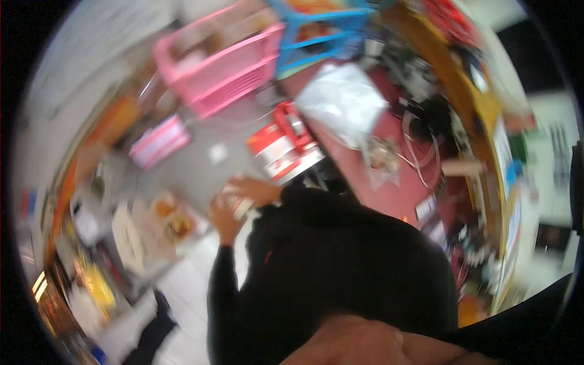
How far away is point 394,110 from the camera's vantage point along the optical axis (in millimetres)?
724

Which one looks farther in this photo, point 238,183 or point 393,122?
point 393,122

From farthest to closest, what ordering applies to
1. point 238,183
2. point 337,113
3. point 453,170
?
point 453,170 > point 337,113 > point 238,183

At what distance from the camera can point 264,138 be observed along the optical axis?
636 millimetres

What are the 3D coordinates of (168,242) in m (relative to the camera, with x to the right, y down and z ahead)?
(-0.496, 0.207, 0.562)

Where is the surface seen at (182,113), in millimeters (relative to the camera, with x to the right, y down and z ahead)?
(-426, -272, 546)

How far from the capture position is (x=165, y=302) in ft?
4.195

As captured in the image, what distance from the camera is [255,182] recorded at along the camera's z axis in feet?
2.074

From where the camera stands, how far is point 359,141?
0.669 meters

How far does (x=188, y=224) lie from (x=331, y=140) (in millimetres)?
637

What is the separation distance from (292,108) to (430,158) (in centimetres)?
74.3

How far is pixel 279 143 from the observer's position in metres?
0.630

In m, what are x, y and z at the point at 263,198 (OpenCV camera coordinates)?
(-0.126, 0.035, 0.648)

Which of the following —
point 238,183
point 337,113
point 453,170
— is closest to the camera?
point 238,183

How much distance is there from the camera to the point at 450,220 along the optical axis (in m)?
0.825

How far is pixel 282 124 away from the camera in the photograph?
0.625 m

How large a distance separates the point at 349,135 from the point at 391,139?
18.3 cm

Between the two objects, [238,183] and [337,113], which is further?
[337,113]

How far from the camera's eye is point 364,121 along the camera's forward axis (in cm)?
66.2

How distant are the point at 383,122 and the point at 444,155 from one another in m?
0.482

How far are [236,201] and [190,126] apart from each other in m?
0.336

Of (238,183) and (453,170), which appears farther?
(453,170)

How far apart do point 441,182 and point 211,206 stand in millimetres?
1110
